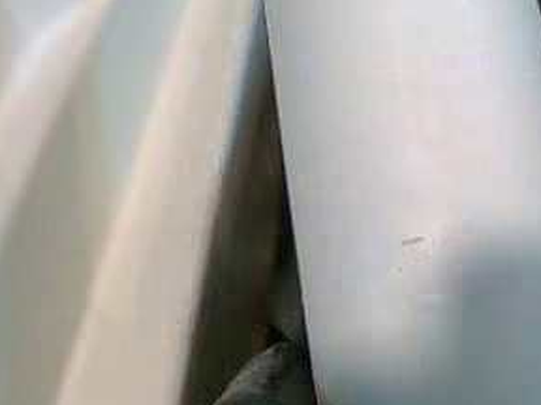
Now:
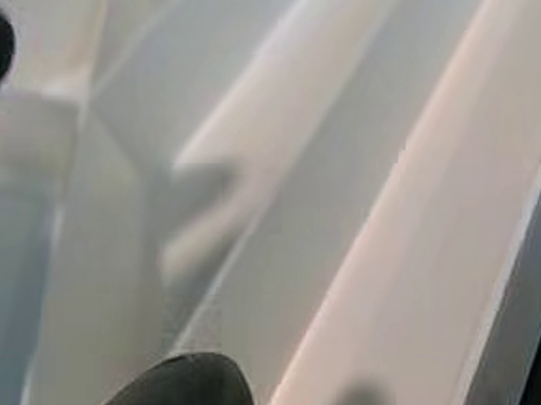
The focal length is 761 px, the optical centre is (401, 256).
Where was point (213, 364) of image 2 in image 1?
on the gripper
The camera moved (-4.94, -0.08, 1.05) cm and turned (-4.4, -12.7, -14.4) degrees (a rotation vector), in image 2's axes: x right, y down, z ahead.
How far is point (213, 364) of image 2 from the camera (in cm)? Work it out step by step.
In image 1: it moves with the camera, so can't triangulate
Depth ≈ 10.2 cm
